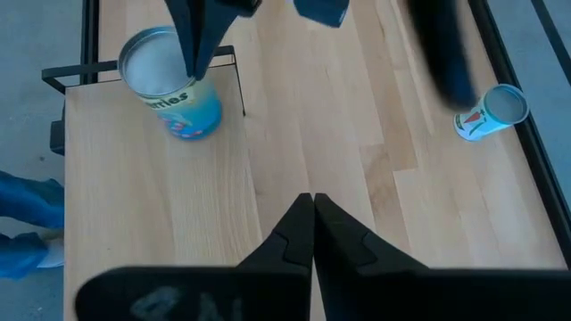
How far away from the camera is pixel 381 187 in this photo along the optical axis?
0.473m

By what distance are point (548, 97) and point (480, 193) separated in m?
1.561

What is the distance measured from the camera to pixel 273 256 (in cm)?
6.0

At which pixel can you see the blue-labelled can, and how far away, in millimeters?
(171, 82), 238 millimeters

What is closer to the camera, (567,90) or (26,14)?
(26,14)

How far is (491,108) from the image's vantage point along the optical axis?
16.95 inches

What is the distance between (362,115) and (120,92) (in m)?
0.369

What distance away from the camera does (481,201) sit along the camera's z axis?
0.475m

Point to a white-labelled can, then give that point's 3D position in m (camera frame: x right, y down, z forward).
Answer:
[490, 112], at (0.310, -0.070, 0.429)

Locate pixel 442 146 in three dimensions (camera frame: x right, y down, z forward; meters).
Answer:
(0.275, -0.022, 0.496)

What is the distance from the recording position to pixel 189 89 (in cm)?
24.3

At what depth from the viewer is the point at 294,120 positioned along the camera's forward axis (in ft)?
1.625

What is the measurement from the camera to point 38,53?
4.381ft

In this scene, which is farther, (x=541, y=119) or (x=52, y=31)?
(x=541, y=119)

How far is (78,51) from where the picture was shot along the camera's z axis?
52.95 inches

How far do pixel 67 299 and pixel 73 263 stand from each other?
33 mm

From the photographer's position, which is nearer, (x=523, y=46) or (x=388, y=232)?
(x=388, y=232)

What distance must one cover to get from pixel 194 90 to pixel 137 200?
140 mm

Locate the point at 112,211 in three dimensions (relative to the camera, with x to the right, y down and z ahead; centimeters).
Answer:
(-17.9, 5.5, 30.0)

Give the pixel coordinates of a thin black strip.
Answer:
[241,85]
